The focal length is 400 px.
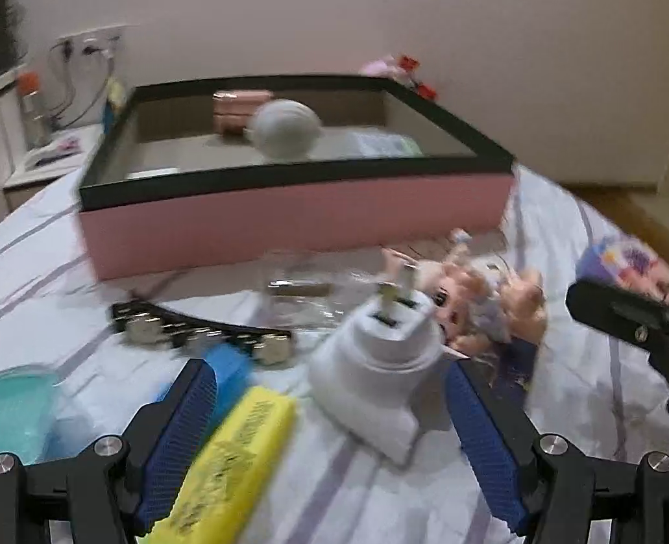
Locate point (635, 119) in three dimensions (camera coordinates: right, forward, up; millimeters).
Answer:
(1966, 1909, 970)

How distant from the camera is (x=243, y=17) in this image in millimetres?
1107

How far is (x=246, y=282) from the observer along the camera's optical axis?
21.6cm

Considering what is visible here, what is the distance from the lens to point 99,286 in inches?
7.90

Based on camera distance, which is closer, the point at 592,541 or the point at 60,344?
the point at 592,541

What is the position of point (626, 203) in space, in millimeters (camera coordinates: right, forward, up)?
(1960, 2128, 440)

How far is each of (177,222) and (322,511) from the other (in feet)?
0.52

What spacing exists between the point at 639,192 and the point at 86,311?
10.844ft

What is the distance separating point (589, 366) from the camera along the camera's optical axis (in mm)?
181

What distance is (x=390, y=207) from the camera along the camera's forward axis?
0.24m

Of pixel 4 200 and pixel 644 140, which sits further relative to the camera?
pixel 644 140

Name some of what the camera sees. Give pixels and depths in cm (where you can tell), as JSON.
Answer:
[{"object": "blue bar", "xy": [226, 372], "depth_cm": 15.3}, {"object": "black beaded strap", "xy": [194, 333], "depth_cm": 17.1}, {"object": "clear plastic bag", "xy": [304, 287]}, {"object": "yellow bar", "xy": [220, 489], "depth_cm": 11.5}, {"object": "white plug adapter", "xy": [382, 372], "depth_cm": 13.1}, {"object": "doll", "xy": [473, 287], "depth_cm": 16.6}]

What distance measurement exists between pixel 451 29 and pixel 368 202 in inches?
58.80

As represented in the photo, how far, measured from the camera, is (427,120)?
349 mm

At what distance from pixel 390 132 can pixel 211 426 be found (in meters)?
0.36

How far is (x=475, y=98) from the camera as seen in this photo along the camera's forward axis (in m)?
1.55

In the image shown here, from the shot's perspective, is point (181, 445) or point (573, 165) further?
point (573, 165)

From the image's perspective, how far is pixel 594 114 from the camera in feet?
5.88
